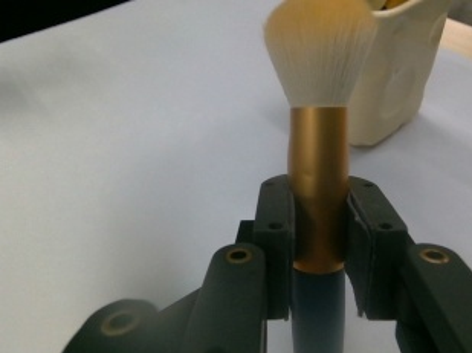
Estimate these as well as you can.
(1) What would you say the width of the gold ferrule at pixel [316, 161] is?
Solution: A gripper closing on the gold ferrule at pixel [316, 161] needs an opening of about 0.5 inches.
(2) Please estimate the real-world length of the gold ferrule at pixel [316, 161], taking its longest visible dimension.
Solution: Based on the photo, the length of the gold ferrule at pixel [316, 161] is estimated at 1.6 inches.
(3) how far away is the brush at pixel [320, 31] from the gold ferrule at pixel [316, 161]
Solution: Measured in 3D, the distance from the gold ferrule at pixel [316, 161] to the brush at pixel [320, 31] is 1.2 inches.
